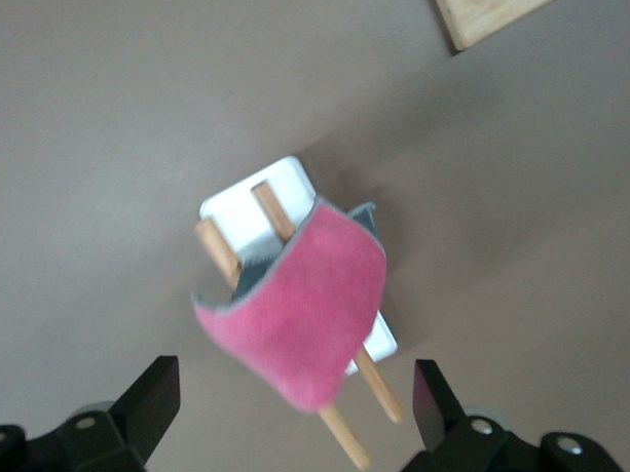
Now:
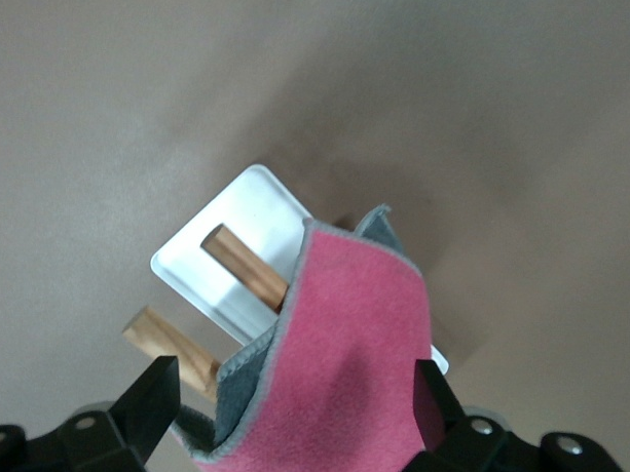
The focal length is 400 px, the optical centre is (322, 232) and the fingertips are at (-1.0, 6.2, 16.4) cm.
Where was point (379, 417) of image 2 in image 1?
[332, 322]
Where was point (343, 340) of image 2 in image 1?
[322, 270]
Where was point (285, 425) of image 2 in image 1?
[276, 303]
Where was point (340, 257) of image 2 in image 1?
[333, 224]
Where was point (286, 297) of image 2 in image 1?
[292, 236]
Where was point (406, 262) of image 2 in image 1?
[377, 242]
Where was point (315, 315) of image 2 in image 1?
[308, 250]
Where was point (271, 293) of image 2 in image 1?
[284, 231]
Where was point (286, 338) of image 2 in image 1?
[287, 256]
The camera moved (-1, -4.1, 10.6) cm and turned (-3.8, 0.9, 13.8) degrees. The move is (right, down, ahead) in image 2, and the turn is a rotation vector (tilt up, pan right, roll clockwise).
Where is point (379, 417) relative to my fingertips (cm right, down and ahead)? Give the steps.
Match in image 1: (332, 322)
Lens distortion: small
Corrected for the turn = (332, 322) rotated by (3.8, -0.9, -13.8) degrees = (343, 291)
Parallax in y = 291 - 417 = -126 px
Pixels from centre = 291 - 232 = 59 px
Depth = (focal length * move down - pixels from centre * move ahead) / parallax = (400 * (-4.1) - 59 * 10.6) / (-126) = (-1640 - 625.4) / (-126) = -2265.4 / (-126) = 18.0 cm
Right of the camera = (x - centre x) * depth / focal length = (379 - 322) * 18.0 / 400 = 2.6 cm
Down from the camera = (y - centre y) * depth / focal length = (417 - 232) * 18.0 / 400 = 8.3 cm
From the fingertips = (right, down, depth) - fingertips = (2.6, 8.3, 18.0) - (-1.0, 6.2, 16.4) = (3.6, 2.1, 1.6) cm
Between the fingers? no
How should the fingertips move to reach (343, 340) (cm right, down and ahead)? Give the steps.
Match in image 1: (322, 270)
Lens distortion: small
Corrected for the turn = (322, 270) rotated by (3.8, -0.9, -13.8) degrees = (322, 243)
Parallax in y = 243 - 340 = -97 px
Pixels from centre = 243 - 232 = 11 px
Depth = (focal length * move down - pixels from centre * move ahead) / parallax = (400 * (-4.1) - 11 * 10.6) / (-97) = (-1640 - 116.6) / (-97) = -1756.6 / (-97) = 18.1 cm
Right of the camera = (x - centre x) * depth / focal length = (343 - 322) * 18.1 / 400 = 1.0 cm
Down from the camera = (y - centre y) * depth / focal length = (340 - 232) * 18.1 / 400 = 4.9 cm
From the fingertips = (right, down, depth) - fingertips = (1.0, 4.9, 18.1) - (-1.0, 6.2, 16.4) = (2.0, -1.3, 1.7) cm
Between the fingers? no
